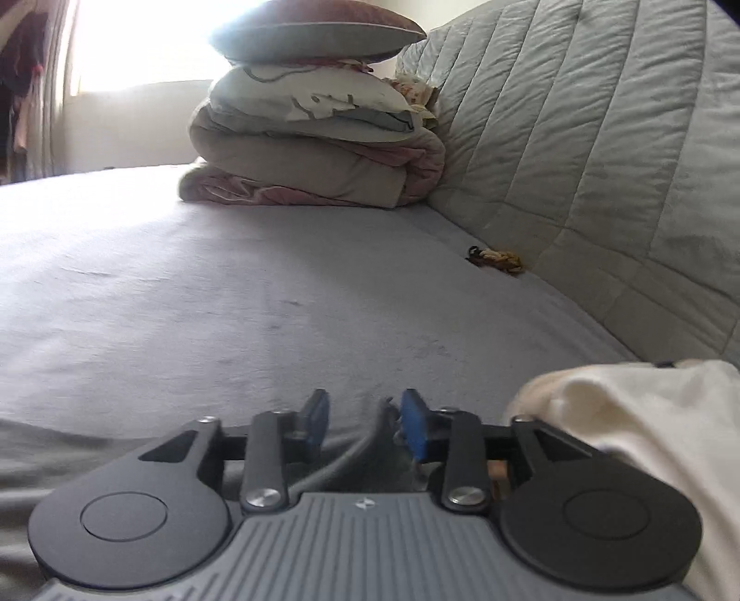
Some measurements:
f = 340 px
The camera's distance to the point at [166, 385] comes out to 19.4 cm.
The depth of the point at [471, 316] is 32.2 cm.
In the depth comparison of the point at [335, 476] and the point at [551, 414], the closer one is the point at [551, 414].
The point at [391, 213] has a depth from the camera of 65.7 cm.
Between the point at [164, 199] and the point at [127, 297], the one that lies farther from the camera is the point at [164, 199].
